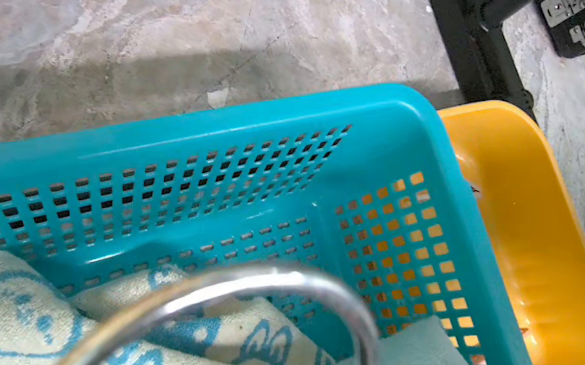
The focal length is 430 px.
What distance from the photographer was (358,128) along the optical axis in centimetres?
26.0

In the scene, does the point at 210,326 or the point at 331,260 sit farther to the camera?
the point at 331,260

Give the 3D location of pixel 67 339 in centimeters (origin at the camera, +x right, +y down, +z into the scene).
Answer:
(-10.5, 6.8, 18.9)

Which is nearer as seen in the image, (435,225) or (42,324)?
(42,324)

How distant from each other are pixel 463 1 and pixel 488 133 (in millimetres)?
129

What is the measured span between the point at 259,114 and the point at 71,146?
8.7 cm

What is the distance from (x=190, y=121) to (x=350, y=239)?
163 mm

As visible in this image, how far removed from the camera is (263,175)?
26.8 centimetres

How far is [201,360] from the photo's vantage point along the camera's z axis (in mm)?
221

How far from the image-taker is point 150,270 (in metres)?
0.242

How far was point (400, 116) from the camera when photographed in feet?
0.846

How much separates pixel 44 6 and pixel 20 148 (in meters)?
0.164

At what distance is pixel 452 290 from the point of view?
26.6cm

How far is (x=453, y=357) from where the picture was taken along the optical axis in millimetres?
239

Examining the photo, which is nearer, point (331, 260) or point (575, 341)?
point (331, 260)

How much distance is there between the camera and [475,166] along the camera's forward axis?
1.333ft

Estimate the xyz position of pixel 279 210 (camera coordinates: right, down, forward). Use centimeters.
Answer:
(-1.1, 2.0, 31.5)
